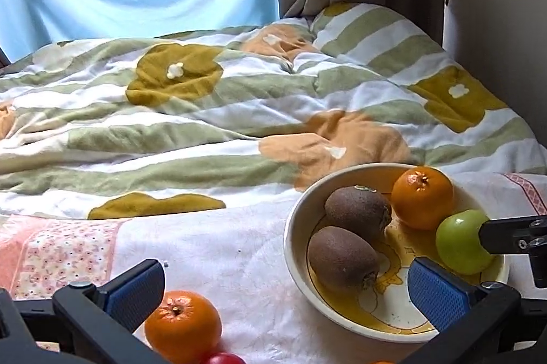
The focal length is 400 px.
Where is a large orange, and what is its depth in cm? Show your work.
Location: (422, 195)
Opposite edges: (422, 166), (422, 229)
Apparent size = 229 - 166 = 63 px
Physical size: about 5.8 cm
Distance = focal length * physical size / apparent size = 400 * 5.8 / 63 = 36.8 cm
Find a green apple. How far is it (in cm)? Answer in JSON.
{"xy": [458, 244], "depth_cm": 30.4}
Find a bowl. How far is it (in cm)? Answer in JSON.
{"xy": [380, 312], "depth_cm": 30.0}
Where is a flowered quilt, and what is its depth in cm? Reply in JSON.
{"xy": [227, 117], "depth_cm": 82.8}
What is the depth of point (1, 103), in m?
0.907
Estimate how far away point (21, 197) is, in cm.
69.8
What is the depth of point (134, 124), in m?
0.812
